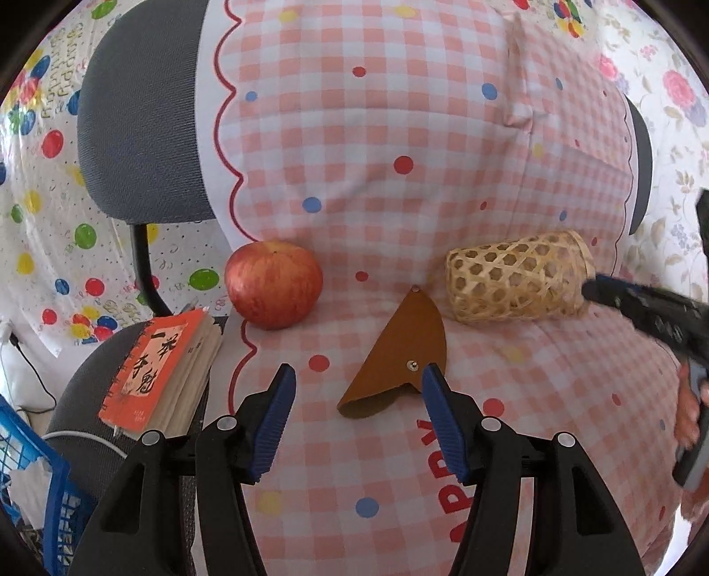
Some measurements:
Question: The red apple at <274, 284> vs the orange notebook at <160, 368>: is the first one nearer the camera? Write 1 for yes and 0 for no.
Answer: 0

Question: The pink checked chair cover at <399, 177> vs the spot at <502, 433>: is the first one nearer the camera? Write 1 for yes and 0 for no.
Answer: 0

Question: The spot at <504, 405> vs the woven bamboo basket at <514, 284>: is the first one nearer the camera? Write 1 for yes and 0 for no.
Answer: 1

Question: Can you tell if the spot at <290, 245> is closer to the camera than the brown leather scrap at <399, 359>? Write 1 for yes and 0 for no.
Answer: 0

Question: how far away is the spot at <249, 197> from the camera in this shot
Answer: 195mm.

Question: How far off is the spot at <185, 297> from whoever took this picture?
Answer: 399mm.

